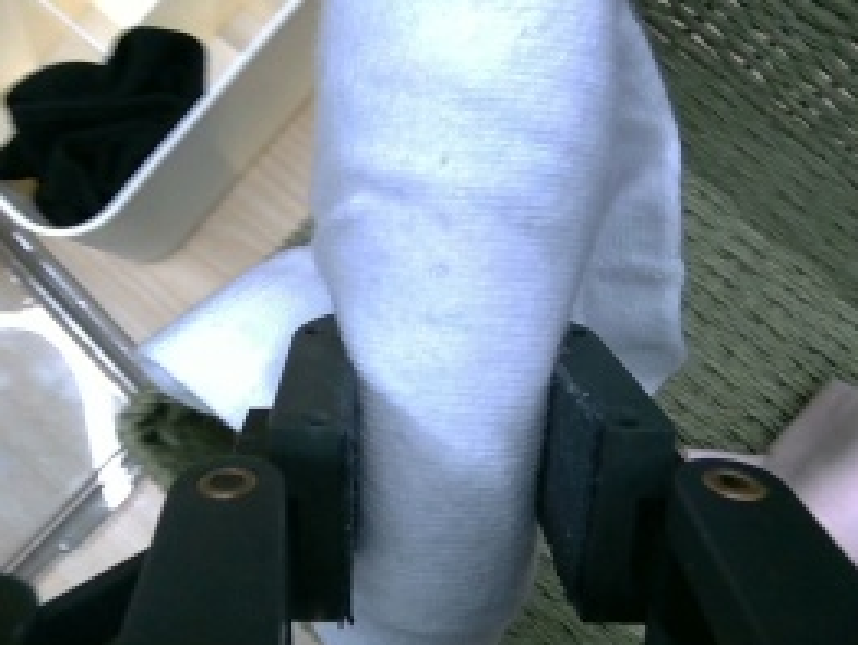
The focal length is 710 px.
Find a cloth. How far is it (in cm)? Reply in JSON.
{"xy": [93, 112], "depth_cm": 24.8}
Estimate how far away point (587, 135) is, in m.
0.08
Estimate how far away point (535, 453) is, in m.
0.09
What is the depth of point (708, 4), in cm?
28.4
